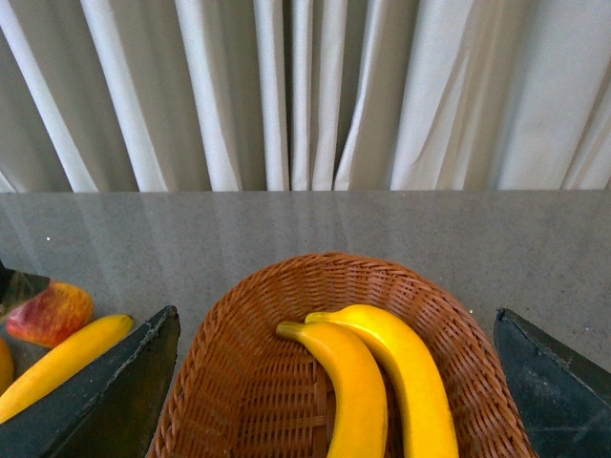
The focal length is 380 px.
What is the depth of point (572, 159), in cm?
61.9
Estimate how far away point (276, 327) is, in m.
0.377
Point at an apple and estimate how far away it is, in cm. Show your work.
Position in the image: (60, 310)
Edges: (35, 296), (67, 337)
Span in the image = sqrt((67 - 35)**2 + (337 - 296)**2) = 52 px
Physical span ~ 4.8 cm
Depth = focal length * physical span / span in the image = 380 * 4.8 / 52 = 35.1 cm
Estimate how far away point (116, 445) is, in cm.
7.3
